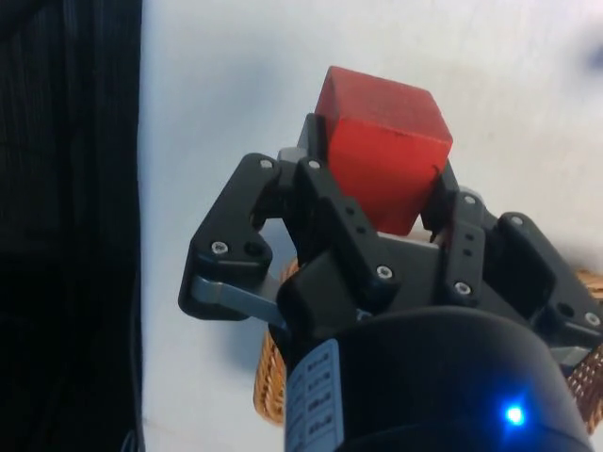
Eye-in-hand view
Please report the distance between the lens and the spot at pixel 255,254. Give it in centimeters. 15.5 cm
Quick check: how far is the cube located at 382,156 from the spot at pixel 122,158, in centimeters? 112.5 cm
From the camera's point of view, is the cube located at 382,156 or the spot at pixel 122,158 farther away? the spot at pixel 122,158
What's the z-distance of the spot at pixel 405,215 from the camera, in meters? 0.221 m
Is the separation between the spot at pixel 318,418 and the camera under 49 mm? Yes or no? no
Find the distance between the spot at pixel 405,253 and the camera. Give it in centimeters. 16.1 cm
